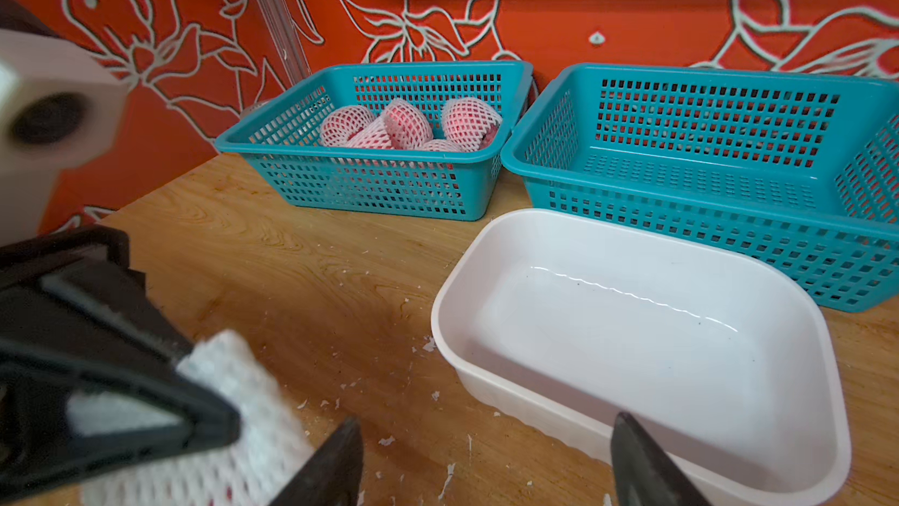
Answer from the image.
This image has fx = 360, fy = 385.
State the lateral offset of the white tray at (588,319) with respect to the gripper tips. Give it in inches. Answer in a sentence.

To line the gripper up with the white tray at (588,319), it needs to move 3.4 in right.

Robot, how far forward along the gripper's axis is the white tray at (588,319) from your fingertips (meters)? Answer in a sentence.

Along the gripper's pointing direction, the white tray at (588,319) lies ahead of the fingertips by 0.193 m.

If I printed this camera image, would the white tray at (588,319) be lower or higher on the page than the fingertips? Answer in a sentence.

The white tray at (588,319) is higher in the camera image.

